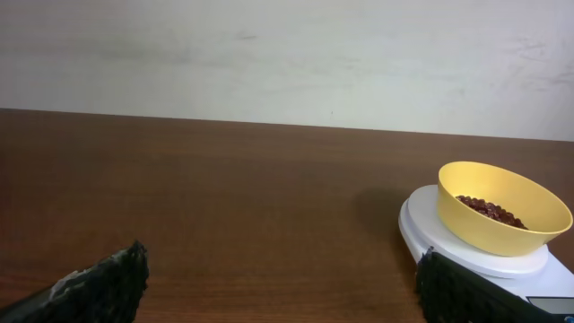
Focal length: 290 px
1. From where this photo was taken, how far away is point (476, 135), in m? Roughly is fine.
About 0.66m
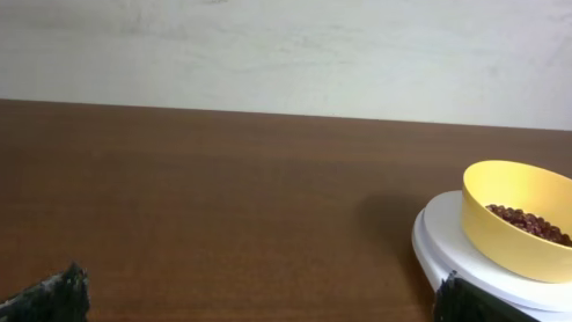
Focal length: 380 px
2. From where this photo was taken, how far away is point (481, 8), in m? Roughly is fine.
About 0.57m
